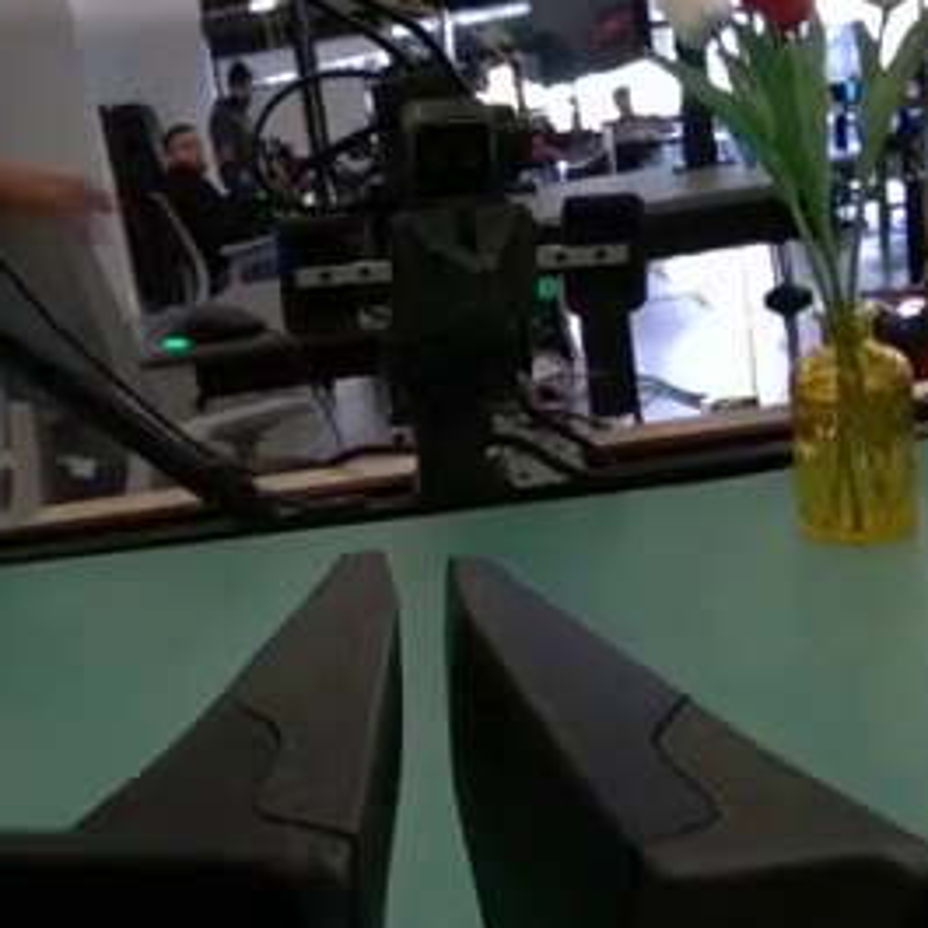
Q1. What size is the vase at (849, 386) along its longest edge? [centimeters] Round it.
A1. 13 centimeters

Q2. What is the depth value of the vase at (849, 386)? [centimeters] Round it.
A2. 61 centimeters

